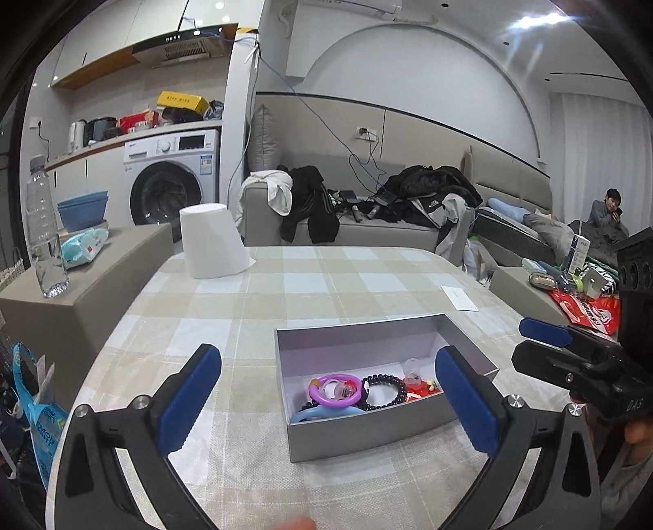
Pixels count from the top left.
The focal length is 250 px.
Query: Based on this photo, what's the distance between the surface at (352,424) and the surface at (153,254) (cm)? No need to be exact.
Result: 54 cm.
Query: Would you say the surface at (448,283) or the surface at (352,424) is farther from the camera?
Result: The surface at (448,283).
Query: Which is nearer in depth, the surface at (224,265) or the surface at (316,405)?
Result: The surface at (316,405).
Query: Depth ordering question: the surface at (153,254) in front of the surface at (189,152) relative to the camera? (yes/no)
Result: Yes.
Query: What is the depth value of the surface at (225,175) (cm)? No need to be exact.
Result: 121 cm.
